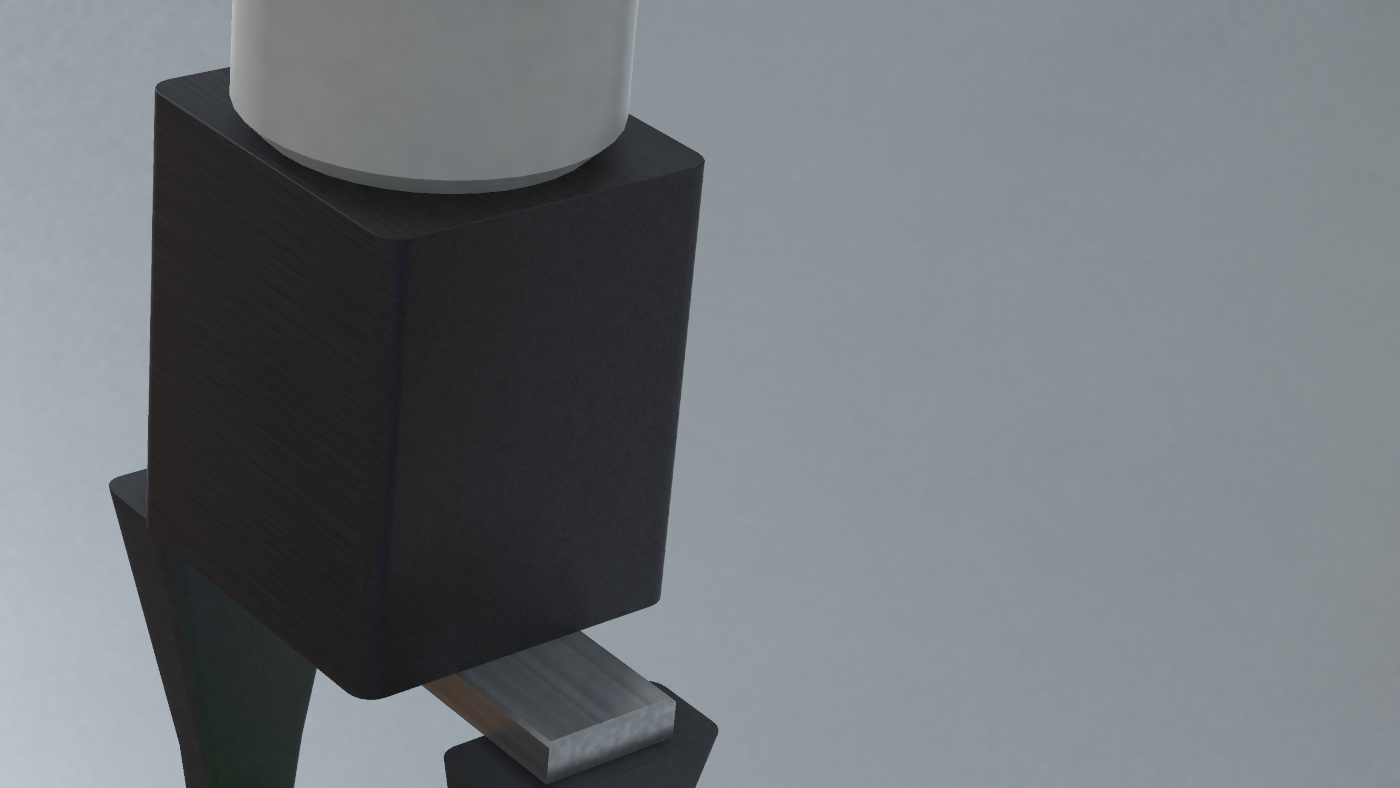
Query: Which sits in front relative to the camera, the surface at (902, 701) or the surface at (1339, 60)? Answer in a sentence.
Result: Pretty sure it's the surface at (902, 701).
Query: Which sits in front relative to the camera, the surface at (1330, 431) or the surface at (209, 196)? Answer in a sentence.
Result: Pretty sure it's the surface at (209, 196).
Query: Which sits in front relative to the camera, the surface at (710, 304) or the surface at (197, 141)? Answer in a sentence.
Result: Pretty sure it's the surface at (197, 141).
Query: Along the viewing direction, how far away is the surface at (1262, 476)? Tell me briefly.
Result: Somewhere near 837 millimeters.
